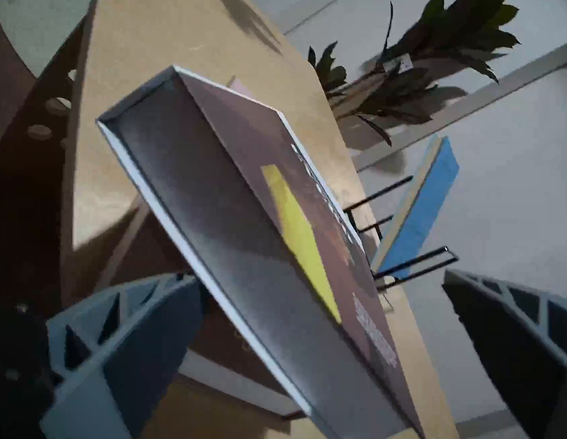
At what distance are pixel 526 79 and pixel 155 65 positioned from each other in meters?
1.729

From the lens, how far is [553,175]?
1.254 meters

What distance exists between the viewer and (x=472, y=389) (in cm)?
120.2

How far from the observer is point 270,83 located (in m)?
0.530

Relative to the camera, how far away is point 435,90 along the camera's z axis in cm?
143.0

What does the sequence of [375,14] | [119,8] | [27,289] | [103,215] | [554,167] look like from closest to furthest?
1. [103,215]
2. [119,8]
3. [27,289]
4. [554,167]
5. [375,14]

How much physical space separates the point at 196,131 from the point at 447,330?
1.465 m

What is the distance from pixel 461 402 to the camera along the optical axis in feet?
3.989

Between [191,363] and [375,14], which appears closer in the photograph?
[191,363]

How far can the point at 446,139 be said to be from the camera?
40.4cm

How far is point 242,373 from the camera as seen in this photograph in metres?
0.187

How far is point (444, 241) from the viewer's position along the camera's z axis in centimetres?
150.1

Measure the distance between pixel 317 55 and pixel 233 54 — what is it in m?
1.855

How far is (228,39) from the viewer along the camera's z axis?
0.468 m

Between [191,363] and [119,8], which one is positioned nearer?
[191,363]

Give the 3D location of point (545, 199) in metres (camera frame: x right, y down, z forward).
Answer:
(1.180, -0.070, 1.265)

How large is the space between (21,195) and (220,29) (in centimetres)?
74.2

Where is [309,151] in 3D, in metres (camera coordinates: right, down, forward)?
(0.042, -0.115, 0.551)

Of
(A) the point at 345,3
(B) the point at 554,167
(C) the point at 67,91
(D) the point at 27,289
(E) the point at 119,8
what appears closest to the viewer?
(E) the point at 119,8

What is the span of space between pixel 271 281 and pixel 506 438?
1763 millimetres

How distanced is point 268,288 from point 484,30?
1.490 meters

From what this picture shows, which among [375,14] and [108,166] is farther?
[375,14]

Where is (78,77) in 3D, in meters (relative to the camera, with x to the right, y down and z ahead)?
(-0.159, -0.104, 0.236)
